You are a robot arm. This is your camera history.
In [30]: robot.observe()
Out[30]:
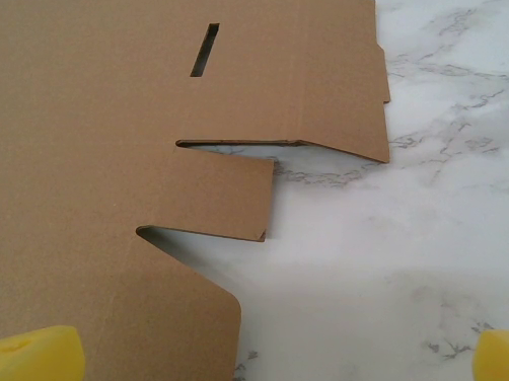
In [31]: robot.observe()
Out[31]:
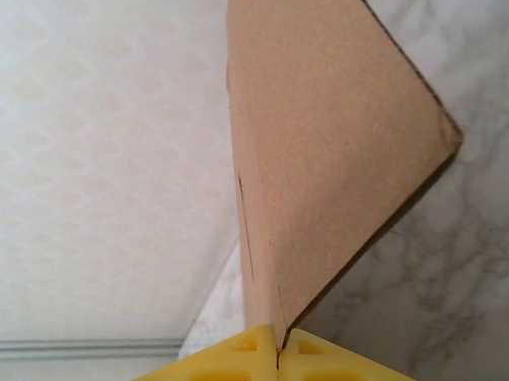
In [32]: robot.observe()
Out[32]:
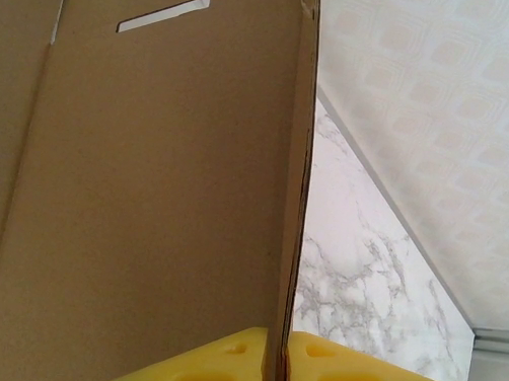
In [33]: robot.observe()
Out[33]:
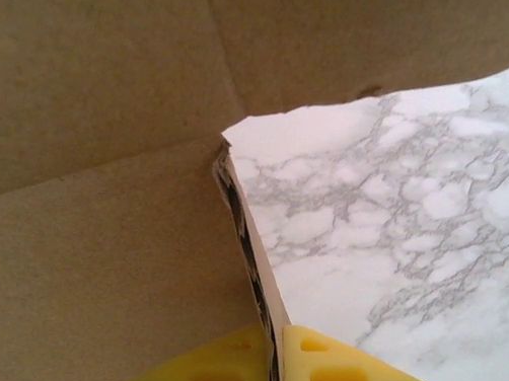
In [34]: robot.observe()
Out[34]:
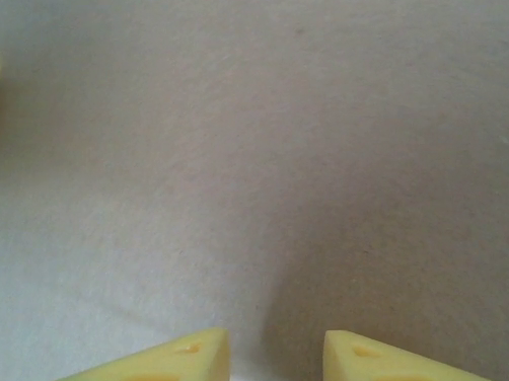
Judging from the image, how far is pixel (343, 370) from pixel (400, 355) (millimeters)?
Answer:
About 12 millimetres.
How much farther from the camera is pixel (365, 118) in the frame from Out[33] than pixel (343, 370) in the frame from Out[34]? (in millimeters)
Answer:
251 millimetres.
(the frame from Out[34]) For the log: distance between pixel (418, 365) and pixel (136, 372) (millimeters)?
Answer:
About 50 millimetres.
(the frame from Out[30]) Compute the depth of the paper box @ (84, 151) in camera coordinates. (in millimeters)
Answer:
About 208 millimetres.
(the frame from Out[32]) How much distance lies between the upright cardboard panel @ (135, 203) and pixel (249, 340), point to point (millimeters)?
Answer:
About 105 millimetres.
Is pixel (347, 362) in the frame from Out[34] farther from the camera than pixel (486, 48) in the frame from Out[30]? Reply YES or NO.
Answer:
NO.
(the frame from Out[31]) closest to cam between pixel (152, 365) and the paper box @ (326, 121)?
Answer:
The paper box @ (326, 121).
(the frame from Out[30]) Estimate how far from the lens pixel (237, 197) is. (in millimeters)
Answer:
About 181 millimetres.
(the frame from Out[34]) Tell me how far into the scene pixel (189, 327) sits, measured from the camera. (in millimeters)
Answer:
About 123 millimetres.
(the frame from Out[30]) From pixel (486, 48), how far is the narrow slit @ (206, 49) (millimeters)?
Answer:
About 180 millimetres.
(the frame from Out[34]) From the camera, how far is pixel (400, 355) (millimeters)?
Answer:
About 73 millimetres.
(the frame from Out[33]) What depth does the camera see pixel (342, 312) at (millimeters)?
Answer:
About 242 millimetres.
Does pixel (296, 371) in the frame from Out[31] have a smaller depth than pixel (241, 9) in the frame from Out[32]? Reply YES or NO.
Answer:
YES.
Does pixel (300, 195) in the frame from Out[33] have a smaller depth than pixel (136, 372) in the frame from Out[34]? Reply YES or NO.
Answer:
NO.
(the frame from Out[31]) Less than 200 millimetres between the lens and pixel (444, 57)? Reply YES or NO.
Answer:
NO.
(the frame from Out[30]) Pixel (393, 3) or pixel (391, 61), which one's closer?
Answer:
Pixel (391, 61).
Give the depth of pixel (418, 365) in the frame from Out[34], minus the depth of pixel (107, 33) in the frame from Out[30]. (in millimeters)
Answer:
-209 millimetres.
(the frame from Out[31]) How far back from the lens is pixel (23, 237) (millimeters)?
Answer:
About 561 millimetres.
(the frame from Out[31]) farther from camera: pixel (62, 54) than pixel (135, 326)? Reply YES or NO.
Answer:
NO.
